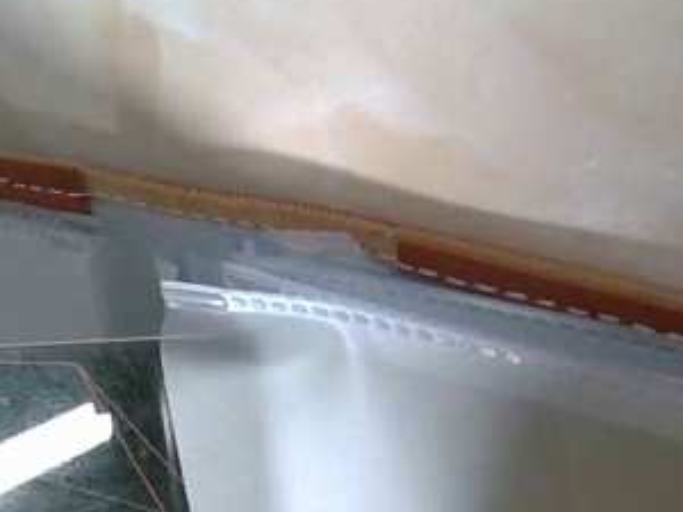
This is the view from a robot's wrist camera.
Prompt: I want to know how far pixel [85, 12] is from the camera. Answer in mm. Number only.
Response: 107

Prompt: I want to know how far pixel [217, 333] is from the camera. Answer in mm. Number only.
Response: 89

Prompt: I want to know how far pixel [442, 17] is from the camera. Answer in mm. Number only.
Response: 77

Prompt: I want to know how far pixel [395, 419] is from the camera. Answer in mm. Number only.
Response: 81

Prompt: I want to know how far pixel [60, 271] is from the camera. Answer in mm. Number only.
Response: 112

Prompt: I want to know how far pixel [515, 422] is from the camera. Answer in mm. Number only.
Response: 74

